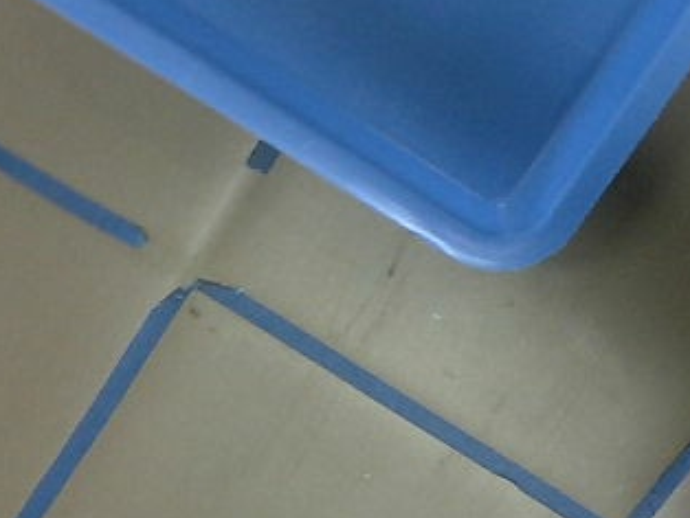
**Question:** So is the point at column 29, row 88 further from the camera than 20 cm, would you say?
**Answer:** yep

**Question:** Estimate how far from the lens the point at column 172, row 251 is.
**Answer:** 46.2 cm

**Question:** distance from camera to the point at column 91, row 154?
**Answer:** 45.2 cm

**Question:** Compute the depth of the point at column 576, row 332 in camera coordinates.
**Answer:** 45.8 cm

**Question:** How far away from the viewer does the point at column 223, row 117 sit?
**Answer:** 44.2 cm

**Question:** Please estimate how far the point at column 172, row 251 lies from the point at column 223, row 117.
**Answer:** 6.5 cm

**Question:** distance from camera to the point at column 56, row 214?
**Answer:** 46.0 cm

**Question:** Roughly how far is the point at column 576, row 332 from the point at column 174, row 7 in the actual scene?
**Answer:** 22.5 cm

